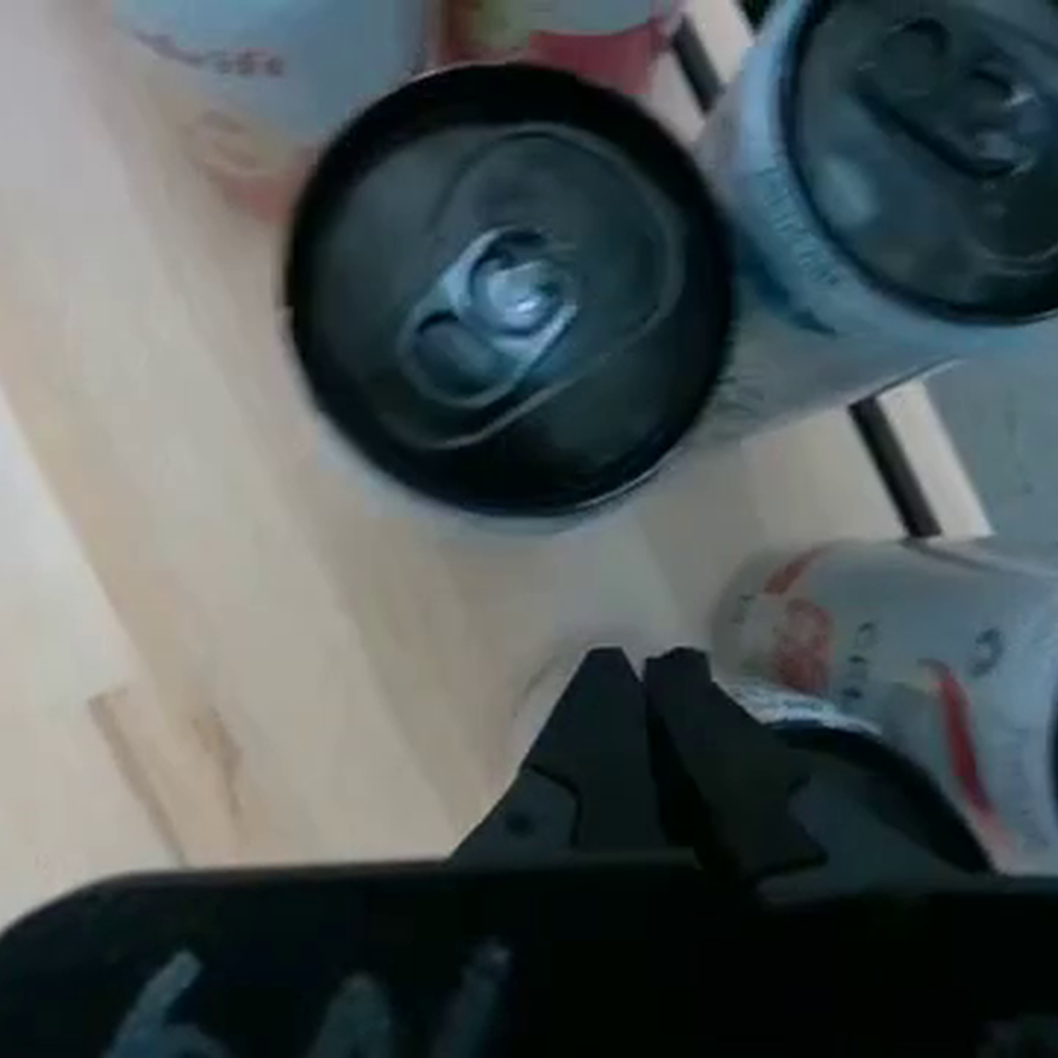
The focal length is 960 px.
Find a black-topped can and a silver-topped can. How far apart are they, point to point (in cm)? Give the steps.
Black-topped can: pixel (509, 312), depth: about 11.2 cm
Silver-topped can: pixel (941, 142), depth: about 11.9 cm
Gap in the image plane: about 5.8 cm
Depth gap = 11.9 - 11.2 = 0.7 cm
Straight-line distance = sqrt(gap in the image plane^2 + depth gap^2) = sqrt(5.8^2 + 0.7^2) = 5.8 cm
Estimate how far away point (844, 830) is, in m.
0.066
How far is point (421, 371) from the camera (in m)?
0.111
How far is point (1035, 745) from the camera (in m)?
0.121
